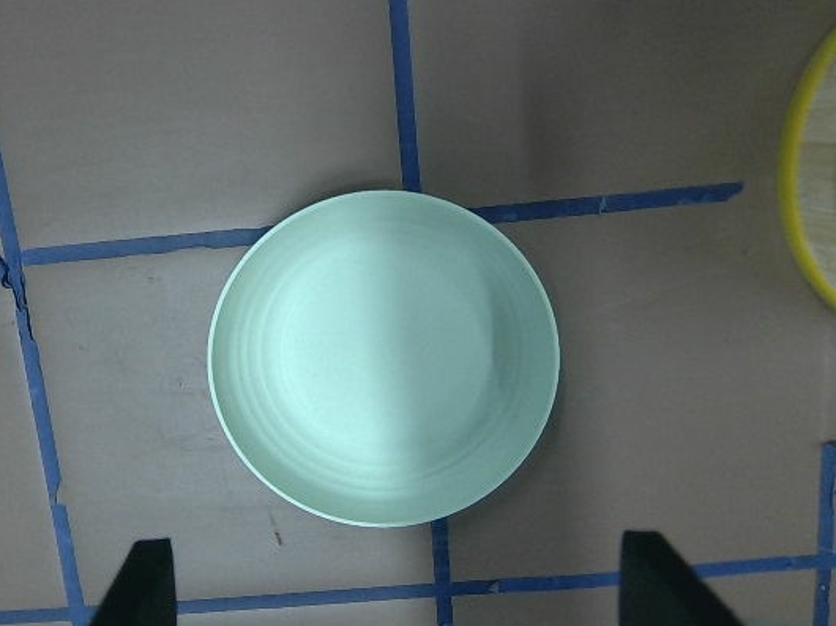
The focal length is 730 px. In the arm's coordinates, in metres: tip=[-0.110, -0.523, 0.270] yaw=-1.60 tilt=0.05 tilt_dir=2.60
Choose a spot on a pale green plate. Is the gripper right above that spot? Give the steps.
Pale green plate: at (385, 342)
Spot straight below the gripper: (371, 317)
Gap right in the picture ≈ 0.008 m
Gap up in the picture ≈ -0.016 m
Picture right, in the arm's axes = (cos(yaw), sin(yaw)) = (cos(-1.60), sin(-1.60)) = (-0.029, -1.000)
Picture up, in the arm's axes = (-sin(yaw), cos(yaw)) = (1.000, -0.029)
Move = gap right × picture right + gap up × picture up = 0.008 × (-0.029, -1.000) + (-0.016) × (1.000, -0.029) = (-0.016, -0.008) m
Target = tip + move = (-0.110, -0.523) + (-0.016, -0.008) = (-0.126, -0.531) m
Length of the move = √((-0.016)² + (-0.008)²) = 0.018 m
Lined up (within 0.02 m)? 0.018 < 0.02, so yes
